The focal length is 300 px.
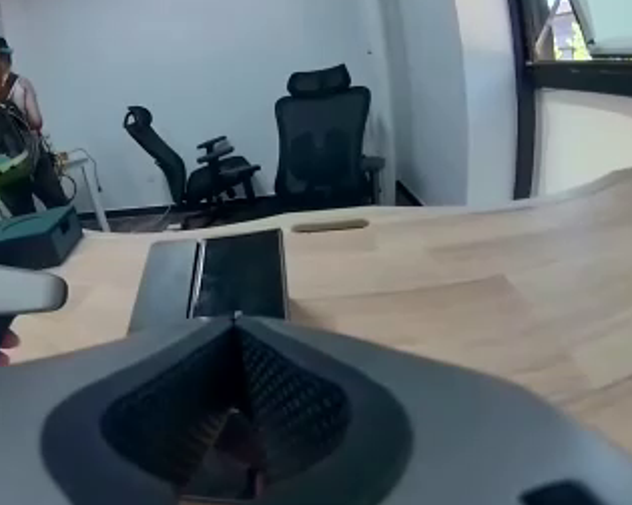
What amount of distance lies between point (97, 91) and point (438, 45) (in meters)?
2.415

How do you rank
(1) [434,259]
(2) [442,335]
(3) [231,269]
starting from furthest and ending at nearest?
(1) [434,259]
(2) [442,335]
(3) [231,269]

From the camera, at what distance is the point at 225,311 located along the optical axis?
20.8 centimetres

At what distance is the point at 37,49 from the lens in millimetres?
1475

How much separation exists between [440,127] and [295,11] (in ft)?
4.124

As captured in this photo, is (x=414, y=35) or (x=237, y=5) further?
(x=237, y=5)

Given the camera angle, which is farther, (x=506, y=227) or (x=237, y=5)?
(x=237, y=5)

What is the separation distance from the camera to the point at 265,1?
158.2 centimetres

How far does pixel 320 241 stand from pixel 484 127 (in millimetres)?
1083

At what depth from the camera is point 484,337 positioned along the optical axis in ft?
0.841

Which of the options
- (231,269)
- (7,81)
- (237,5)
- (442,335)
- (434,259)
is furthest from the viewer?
(237,5)

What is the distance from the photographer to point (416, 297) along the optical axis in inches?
12.25

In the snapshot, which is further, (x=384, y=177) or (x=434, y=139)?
(x=384, y=177)

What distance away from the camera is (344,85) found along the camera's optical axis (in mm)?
1359

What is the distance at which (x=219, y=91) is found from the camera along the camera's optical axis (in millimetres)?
1873

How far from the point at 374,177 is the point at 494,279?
2.774 ft

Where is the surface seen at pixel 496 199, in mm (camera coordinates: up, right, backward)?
(193, 791, -1288)

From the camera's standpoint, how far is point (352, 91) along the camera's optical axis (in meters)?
1.355

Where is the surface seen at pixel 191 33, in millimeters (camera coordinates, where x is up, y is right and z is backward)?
(1532, -823, -1636)

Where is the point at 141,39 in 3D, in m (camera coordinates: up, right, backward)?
(1.545, -1.237, -1.603)

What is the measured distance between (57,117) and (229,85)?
5.360ft

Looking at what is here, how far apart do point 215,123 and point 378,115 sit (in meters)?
1.160

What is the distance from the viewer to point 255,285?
221 mm
